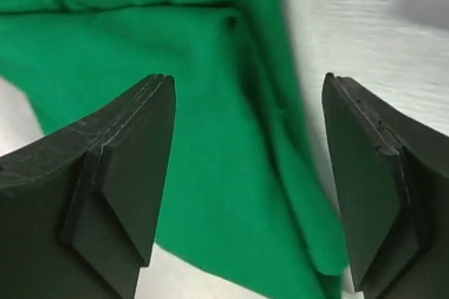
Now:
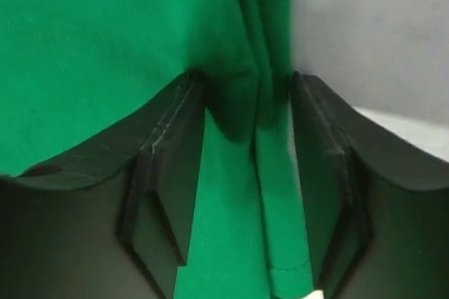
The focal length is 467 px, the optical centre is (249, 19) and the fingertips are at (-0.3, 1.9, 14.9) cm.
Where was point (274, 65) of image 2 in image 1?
[286, 105]
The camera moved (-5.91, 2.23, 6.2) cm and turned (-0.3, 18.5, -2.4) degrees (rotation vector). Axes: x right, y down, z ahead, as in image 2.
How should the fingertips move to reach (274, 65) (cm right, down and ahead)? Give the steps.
In image 1: (286, 105)
Lens distortion: small
With the camera's turn undone = (286, 105) rotated by (0.3, -18.5, 2.4) degrees = (129, 103)
Parallax in x = 129 - 274 = -145 px
Pixels from centre = 129 - 249 = -120 px
Depth = (focal length · move right - pixels from centre · move ahead) / parallax = (467 · (-5.91) - (-120) · 6.2) / (-145) = (-2759.97 - (-744)) / (-145) = -2015.97 / (-145) = 13.9 cm
Right of the camera = (x - centre x) · depth / focal length = (274 - 249) · 13.9 / 467 = 0.7 cm
Down from the camera = (y - centre y) · depth / focal length = (65 - 19) · 13.9 / 467 = 1.4 cm
Offset = (right, down, depth) - fingertips = (0.7, 1.4, 13.9) - (-0.3, 1.9, 14.9) = (1.0, -0.5, -1.0) cm
Between the fingers? maybe
